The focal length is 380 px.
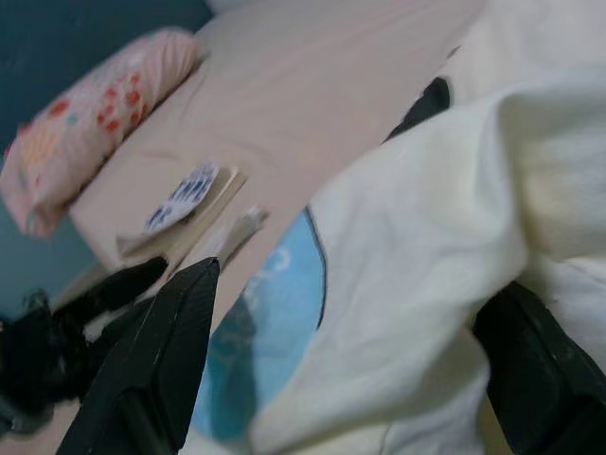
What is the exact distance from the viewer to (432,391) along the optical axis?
0.248 feet

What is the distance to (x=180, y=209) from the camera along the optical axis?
0.589 metres

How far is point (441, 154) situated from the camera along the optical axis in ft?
0.278

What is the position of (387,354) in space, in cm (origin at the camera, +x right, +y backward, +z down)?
(1.6, -7.6, 2.6)

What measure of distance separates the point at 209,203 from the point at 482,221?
1.705 ft

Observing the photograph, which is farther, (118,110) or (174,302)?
(118,110)

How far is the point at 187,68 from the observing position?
3.715 feet

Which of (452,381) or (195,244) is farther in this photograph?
(195,244)

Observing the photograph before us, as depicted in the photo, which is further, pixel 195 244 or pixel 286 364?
pixel 195 244

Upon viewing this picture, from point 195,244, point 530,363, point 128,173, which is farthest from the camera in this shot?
point 128,173

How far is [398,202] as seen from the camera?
8.9 cm

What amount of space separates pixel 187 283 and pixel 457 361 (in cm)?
6.2

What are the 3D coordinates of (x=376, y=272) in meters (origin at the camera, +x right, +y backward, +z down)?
(0.016, -0.088, 0.011)

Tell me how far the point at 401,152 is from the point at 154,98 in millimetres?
1111

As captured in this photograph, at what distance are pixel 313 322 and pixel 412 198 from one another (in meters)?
0.038

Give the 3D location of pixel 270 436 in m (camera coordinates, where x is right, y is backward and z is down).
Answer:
(-0.008, -0.086, 0.048)

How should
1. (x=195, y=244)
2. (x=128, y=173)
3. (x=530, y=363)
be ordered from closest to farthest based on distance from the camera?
(x=530, y=363) < (x=195, y=244) < (x=128, y=173)

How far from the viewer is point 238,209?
554 mm

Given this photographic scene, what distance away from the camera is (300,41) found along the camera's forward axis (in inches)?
35.17

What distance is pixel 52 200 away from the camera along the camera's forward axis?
902mm

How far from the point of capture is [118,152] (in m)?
1.024

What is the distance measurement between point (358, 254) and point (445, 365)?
0.103 feet

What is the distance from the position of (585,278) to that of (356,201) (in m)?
0.056
